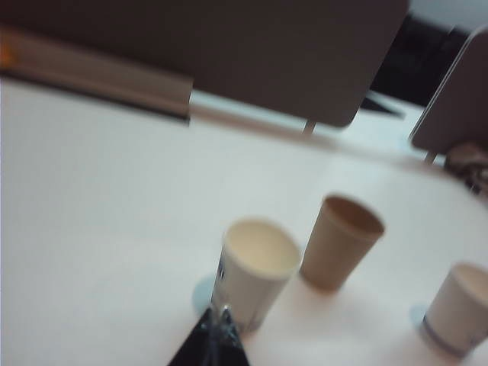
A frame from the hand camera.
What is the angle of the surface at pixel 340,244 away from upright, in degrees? 7
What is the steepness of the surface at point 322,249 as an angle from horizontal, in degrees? 83
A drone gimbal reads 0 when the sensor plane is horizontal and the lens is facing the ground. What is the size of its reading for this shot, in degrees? 61
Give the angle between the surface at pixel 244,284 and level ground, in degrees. 83
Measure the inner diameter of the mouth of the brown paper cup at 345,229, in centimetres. 6.8
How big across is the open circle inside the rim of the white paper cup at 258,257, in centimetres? 6.7
